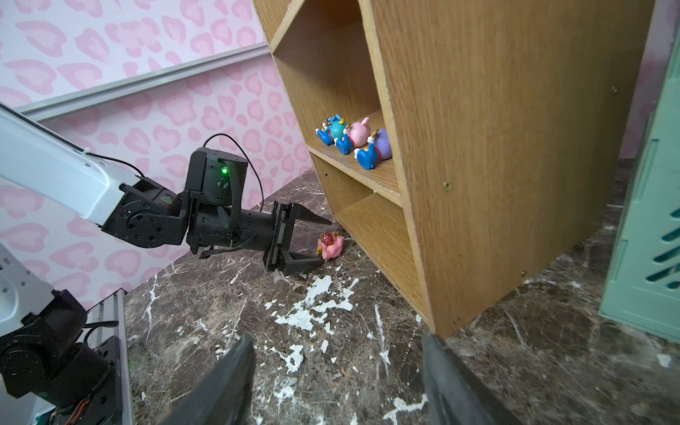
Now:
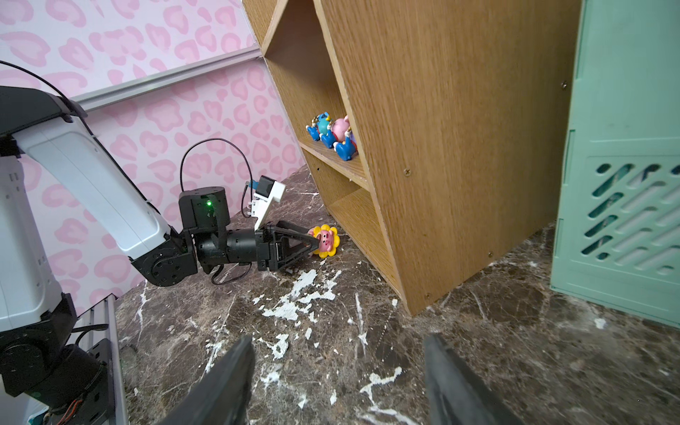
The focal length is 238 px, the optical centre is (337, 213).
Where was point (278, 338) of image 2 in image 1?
[292, 349]
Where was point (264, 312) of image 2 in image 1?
[276, 319]
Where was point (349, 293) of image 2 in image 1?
[368, 304]
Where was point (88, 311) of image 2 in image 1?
[97, 305]
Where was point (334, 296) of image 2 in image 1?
[351, 307]
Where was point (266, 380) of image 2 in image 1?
[279, 396]
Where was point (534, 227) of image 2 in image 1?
[570, 241]
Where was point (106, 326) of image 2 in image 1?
[115, 323]
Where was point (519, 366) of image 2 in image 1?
[568, 404]
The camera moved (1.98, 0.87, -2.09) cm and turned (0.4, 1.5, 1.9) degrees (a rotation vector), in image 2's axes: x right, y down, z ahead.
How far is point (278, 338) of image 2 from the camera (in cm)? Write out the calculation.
In image 1: (292, 349)
Lens distortion: small, but non-square pixels can throw off triangulation
Depth ≈ 32.9 cm
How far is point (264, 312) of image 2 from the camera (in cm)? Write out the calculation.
In image 1: (276, 319)
Lens distortion: small, but non-square pixels can throw off triangulation
Depth ≈ 37.8 cm
